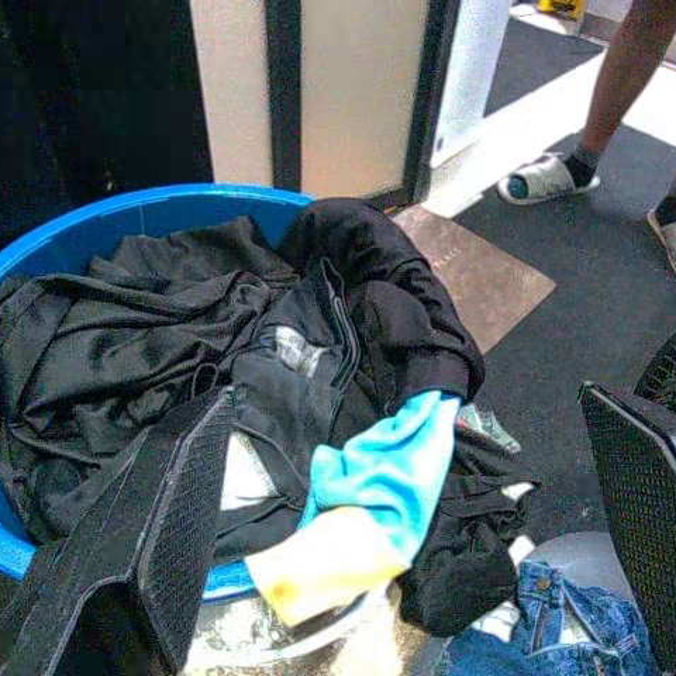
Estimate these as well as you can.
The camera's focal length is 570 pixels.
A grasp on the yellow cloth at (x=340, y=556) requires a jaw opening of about 4.0 cm.
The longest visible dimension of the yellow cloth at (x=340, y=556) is 6.0 cm.
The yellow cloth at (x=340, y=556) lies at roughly 26.2 cm from the camera.
